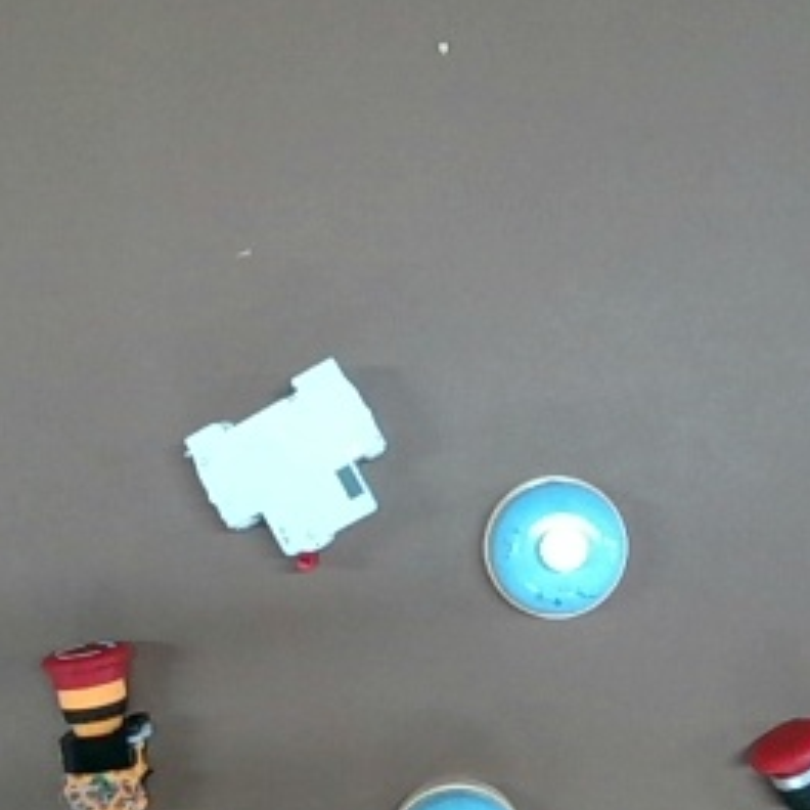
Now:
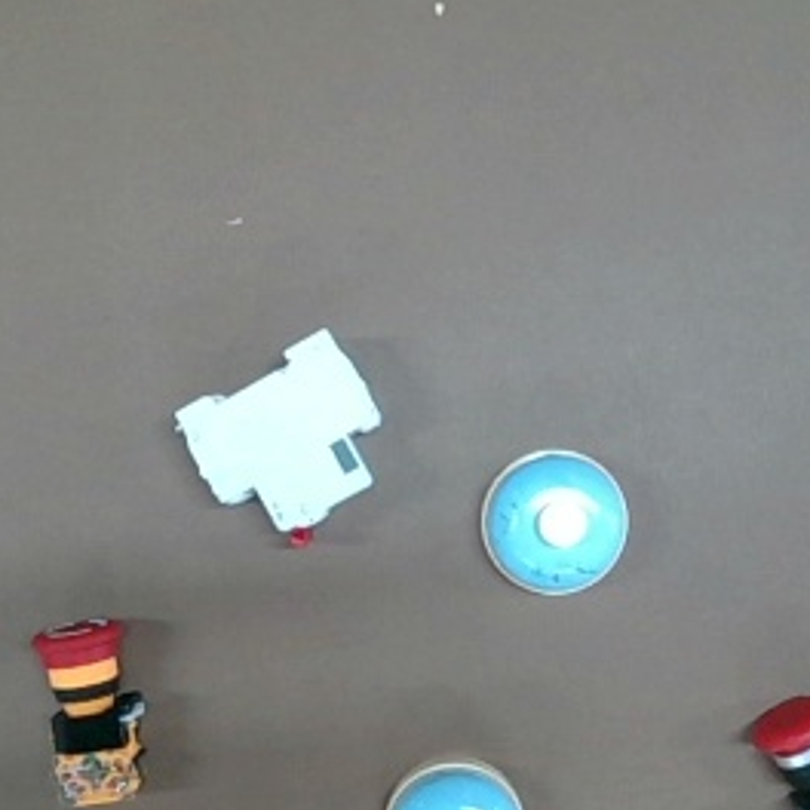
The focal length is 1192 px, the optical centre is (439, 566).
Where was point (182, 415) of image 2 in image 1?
[191, 442]
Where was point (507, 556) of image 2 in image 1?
[509, 581]
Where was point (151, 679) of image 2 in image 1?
[159, 700]
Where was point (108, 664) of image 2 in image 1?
[117, 685]
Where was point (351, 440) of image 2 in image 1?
[356, 466]
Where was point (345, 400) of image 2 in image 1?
[350, 427]
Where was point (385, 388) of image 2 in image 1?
[389, 415]
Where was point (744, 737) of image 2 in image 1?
[742, 760]
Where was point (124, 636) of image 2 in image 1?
[132, 658]
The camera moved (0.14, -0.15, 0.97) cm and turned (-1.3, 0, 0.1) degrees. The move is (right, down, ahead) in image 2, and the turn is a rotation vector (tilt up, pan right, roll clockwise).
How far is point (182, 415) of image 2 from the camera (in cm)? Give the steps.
Match in image 1: (191, 442)
Lens distortion: small
Without the rotation = (191, 442) rotated by (1.3, 0, -0.1) degrees = (190, 415)
Parallax in x = 190 − 182 = 8 px, too small to triangulate
Depth by eye ≈ 49.6 cm
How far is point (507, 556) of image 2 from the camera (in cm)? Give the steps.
Match in image 1: (509, 581)
Lens distortion: small
Without the rotation = (509, 581) rotated by (1.3, 0, -0.1) degrees = (509, 554)
Parallax in x = 509 − 507 = 2 px, too small to triangulate
Depth by eye ≈ 50.6 cm
